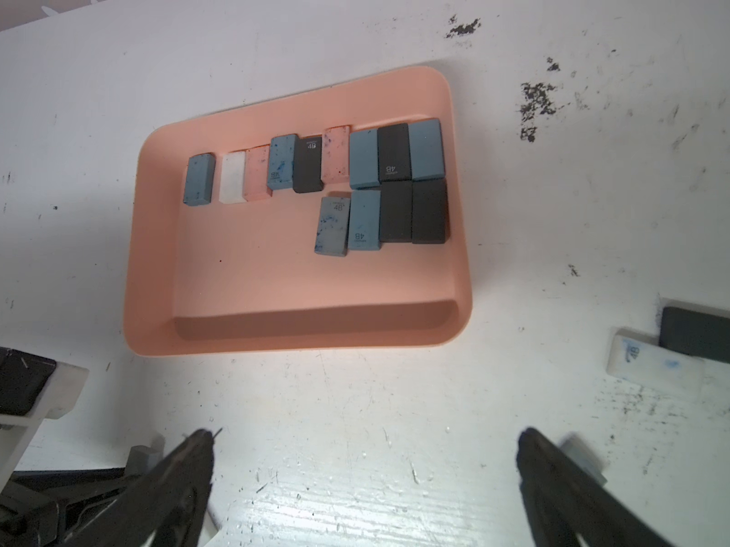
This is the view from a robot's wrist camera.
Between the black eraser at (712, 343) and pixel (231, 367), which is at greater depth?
pixel (231, 367)

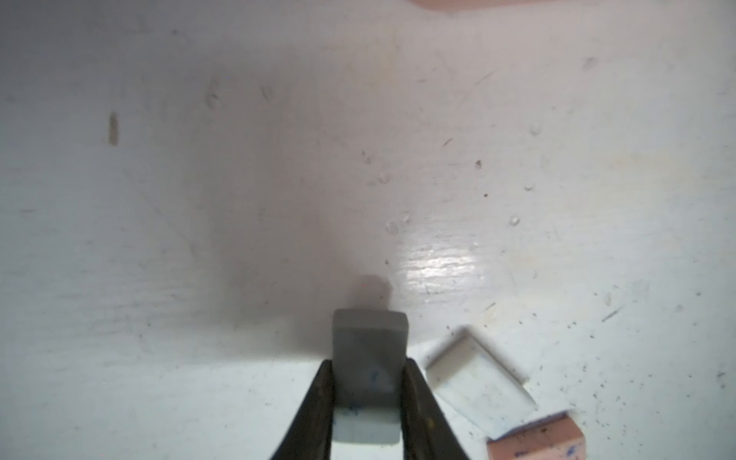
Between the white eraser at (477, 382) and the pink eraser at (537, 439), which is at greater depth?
pink eraser

